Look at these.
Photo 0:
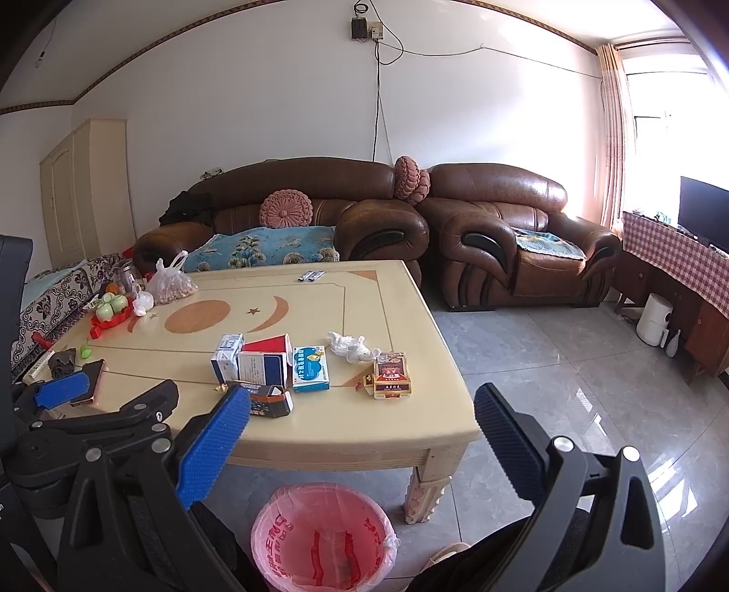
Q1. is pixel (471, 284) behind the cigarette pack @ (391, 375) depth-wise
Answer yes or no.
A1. yes

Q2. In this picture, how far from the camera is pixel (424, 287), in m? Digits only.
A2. 1.79

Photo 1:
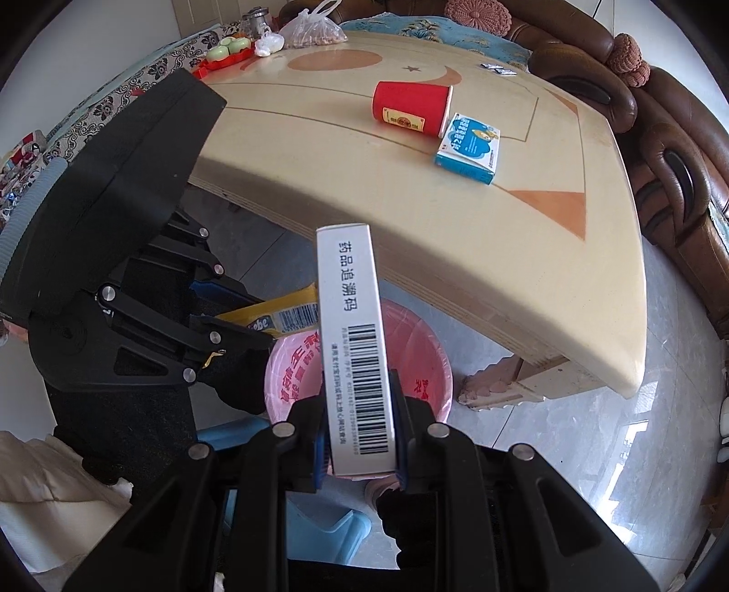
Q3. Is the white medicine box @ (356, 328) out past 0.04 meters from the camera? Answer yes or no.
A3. yes

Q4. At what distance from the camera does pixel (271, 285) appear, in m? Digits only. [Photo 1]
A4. 0.74

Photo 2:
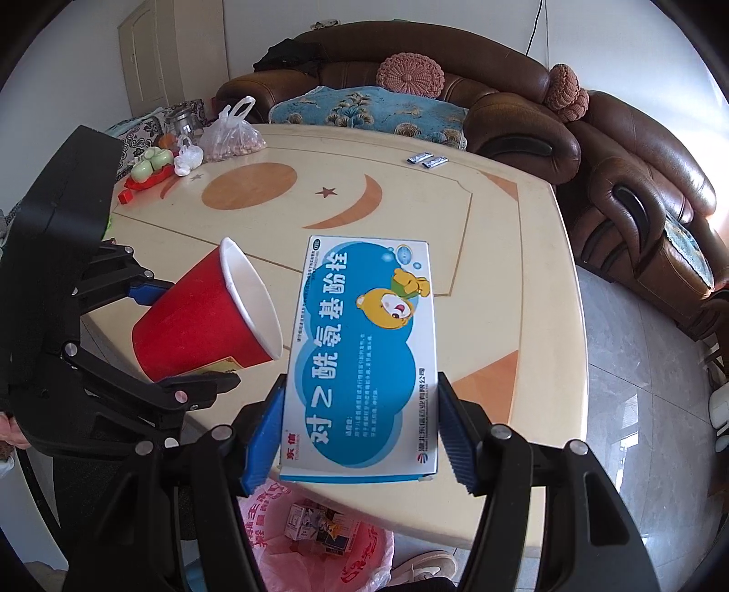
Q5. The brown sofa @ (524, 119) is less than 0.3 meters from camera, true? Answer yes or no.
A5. no

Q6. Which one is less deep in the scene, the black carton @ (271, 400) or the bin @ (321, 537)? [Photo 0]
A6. black carton

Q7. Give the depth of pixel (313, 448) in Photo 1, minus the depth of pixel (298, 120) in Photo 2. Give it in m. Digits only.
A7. -1.00

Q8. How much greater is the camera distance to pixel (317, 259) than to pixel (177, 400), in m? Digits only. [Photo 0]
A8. 1.27

